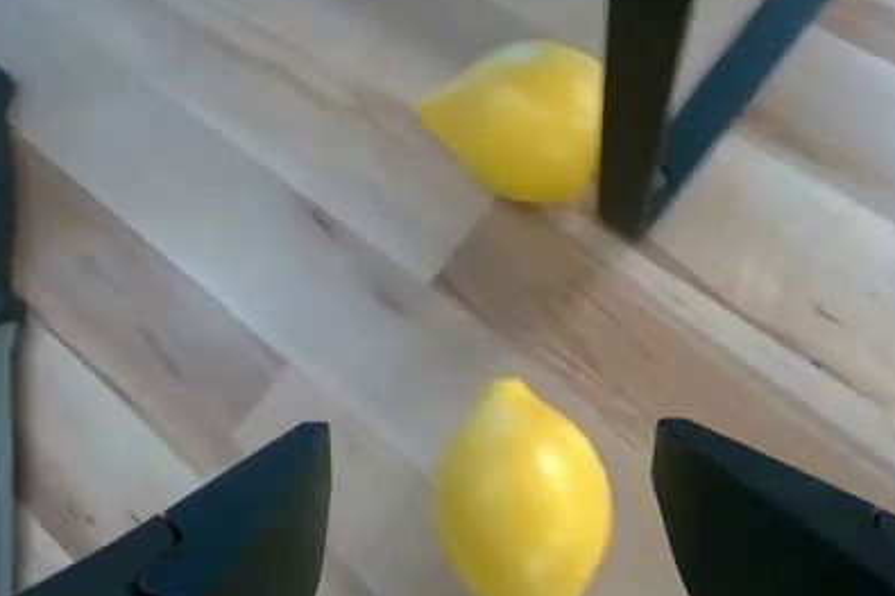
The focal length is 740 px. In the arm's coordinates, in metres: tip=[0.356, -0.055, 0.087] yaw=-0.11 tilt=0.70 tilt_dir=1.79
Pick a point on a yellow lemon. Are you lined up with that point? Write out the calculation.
Yellow lemon: pixel (524, 501)
Spot straight below the gripper: (558, 484)
Error right in the image ≈ -0.009 m
Error up in the image ≈ -0.004 m
Image right, in the arm's axes = (cos(yaw), sin(yaw)) = (cos(-0.11), sin(-0.11)) = (0.994, -0.110)
Image up, in the arm's axes = (-sin(yaw), cos(yaw)) = (0.110, 0.994)
Move = error right · image right + error up · image up = -0.009 · (0.994, -0.110) + (-0.004) · (0.110, 0.994) = (-0.009, -0.003) m
Goal = tip + move = (0.356, -0.055) + (-0.009, -0.003) = (0.347, -0.058) m
Distance to move = √((-0.009)² + (-0.003)²) = 0.009 m
Lined up (within 0.02 m)? 0.009 < 0.02, so yes
